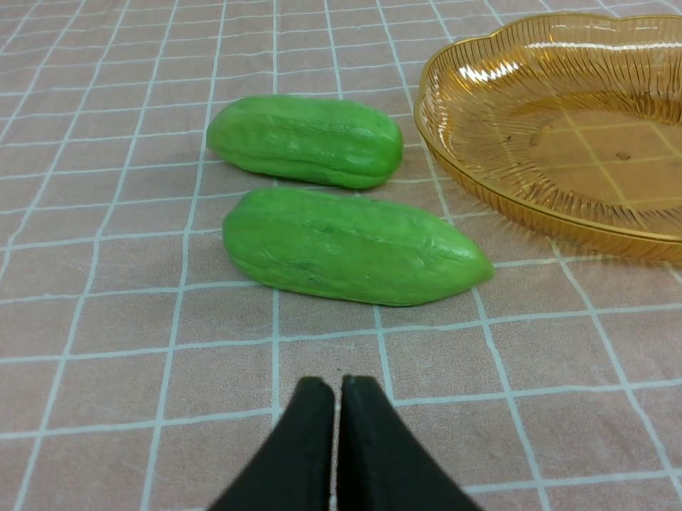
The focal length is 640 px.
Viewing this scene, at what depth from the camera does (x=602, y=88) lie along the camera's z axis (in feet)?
1.420

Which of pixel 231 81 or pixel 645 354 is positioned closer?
pixel 645 354

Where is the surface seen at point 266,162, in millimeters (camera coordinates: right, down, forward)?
(-43, -53, 366)

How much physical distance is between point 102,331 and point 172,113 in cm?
20.1

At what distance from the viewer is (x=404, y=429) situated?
0.092 m

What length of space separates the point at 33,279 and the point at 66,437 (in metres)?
0.103

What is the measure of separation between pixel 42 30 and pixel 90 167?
240mm

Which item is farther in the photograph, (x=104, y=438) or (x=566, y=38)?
(x=566, y=38)

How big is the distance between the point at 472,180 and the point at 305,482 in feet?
0.837

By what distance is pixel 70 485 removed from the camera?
239mm

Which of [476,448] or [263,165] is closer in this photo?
[476,448]

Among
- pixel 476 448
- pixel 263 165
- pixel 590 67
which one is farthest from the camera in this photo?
pixel 590 67

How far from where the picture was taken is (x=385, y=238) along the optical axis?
283mm

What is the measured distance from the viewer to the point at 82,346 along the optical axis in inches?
11.40

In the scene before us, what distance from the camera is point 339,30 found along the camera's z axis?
0.543 m

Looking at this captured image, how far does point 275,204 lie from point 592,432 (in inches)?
6.45

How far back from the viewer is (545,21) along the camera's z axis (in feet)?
1.436

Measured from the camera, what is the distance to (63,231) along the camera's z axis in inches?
13.84

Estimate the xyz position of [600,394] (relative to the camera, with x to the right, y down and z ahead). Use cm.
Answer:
(10.5, 5.7, 26.4)

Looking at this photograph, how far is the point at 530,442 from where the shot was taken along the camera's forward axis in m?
0.249

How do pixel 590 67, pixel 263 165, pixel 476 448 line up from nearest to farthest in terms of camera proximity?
1. pixel 476 448
2. pixel 263 165
3. pixel 590 67

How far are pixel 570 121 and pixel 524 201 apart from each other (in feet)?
0.482

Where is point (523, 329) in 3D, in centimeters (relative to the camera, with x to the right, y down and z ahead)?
(8.2, 3.3, 29.0)
